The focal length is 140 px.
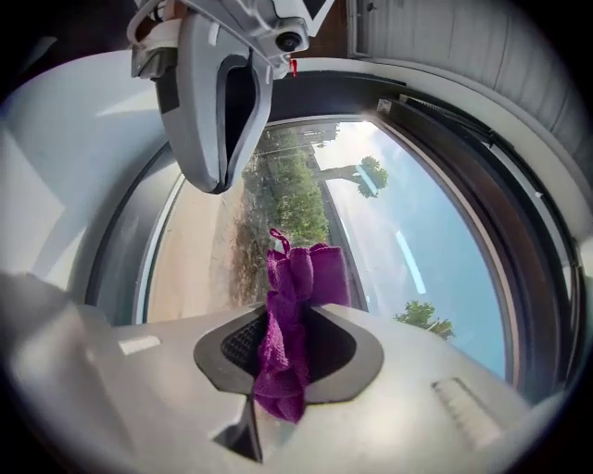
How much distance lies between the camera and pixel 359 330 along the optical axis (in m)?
0.061

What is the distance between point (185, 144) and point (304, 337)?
14.5 cm

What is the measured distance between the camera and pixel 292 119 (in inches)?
14.00

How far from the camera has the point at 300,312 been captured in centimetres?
9.6

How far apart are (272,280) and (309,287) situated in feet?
0.093

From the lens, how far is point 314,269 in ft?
0.351

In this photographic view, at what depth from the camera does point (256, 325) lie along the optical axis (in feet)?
0.247

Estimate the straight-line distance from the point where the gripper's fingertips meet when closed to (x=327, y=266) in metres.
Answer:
0.043

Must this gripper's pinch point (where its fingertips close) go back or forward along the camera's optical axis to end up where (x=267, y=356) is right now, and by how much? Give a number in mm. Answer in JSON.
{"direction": "back", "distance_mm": 42}

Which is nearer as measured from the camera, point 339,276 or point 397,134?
point 339,276

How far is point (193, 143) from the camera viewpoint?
63 millimetres

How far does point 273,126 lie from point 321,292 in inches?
18.08

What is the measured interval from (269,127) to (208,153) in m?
0.404

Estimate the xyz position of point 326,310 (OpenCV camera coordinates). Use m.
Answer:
(0.022, 0.052, 0.085)

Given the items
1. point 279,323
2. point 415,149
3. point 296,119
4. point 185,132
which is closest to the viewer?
point 185,132

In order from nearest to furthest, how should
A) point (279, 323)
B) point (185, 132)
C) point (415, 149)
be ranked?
point (185, 132) → point (279, 323) → point (415, 149)

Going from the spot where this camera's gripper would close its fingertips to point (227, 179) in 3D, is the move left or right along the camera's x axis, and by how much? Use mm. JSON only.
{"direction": "left", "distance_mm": 40}

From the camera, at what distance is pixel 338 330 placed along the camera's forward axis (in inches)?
2.63

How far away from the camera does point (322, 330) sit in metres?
0.077

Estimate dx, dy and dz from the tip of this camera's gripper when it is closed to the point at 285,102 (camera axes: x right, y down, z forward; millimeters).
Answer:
(-15, -419, 205)

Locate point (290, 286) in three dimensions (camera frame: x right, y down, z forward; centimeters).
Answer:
(-0.2, 4.0, 10.1)

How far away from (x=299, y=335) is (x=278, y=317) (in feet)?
0.064

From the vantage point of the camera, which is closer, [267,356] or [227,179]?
[267,356]

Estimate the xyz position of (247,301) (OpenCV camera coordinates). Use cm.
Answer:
(-33.2, 49.9, 93.8)

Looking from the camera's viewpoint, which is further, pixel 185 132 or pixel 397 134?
pixel 397 134

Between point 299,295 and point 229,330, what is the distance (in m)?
0.055

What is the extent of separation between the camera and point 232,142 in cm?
8.9
